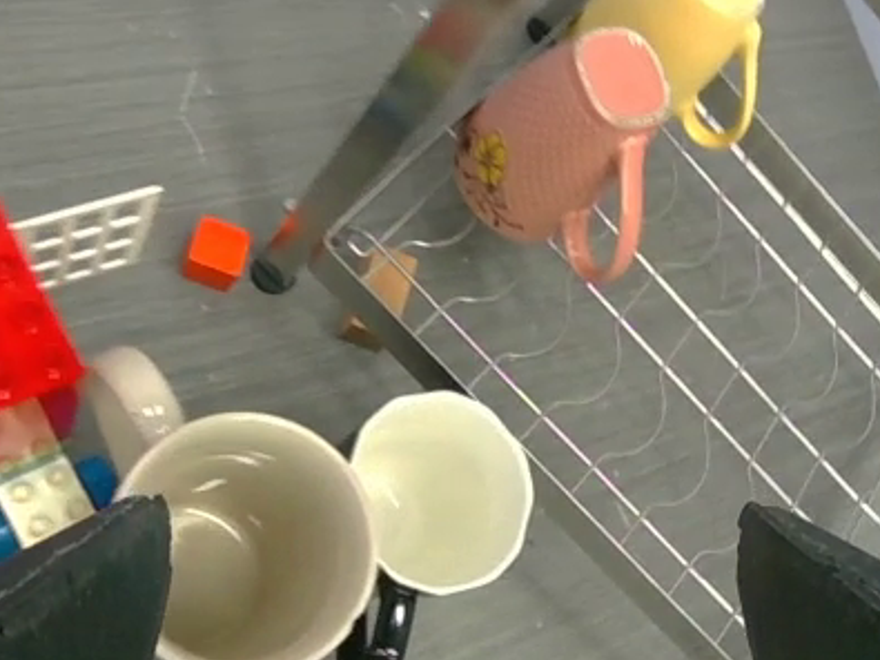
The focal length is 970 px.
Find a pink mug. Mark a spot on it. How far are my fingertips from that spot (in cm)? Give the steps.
Where the fingertips would meet: at (451, 523), depth ≈ 14.9 cm
Pink mug: at (555, 134), depth ≈ 45.0 cm
Ahead = object depth - fingertip depth = 45.0 - 14.9 = 30.1 cm
Right of the fingertips ≈ 4.4 cm
Down from the fingertips ≈ -14.5 cm
Total distance = √(ahead² + right² + down²) = √(30.1² + 4.4² + (-14.5)²) = 33.7 cm
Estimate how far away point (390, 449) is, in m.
0.406
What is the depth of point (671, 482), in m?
0.586
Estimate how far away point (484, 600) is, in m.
0.516
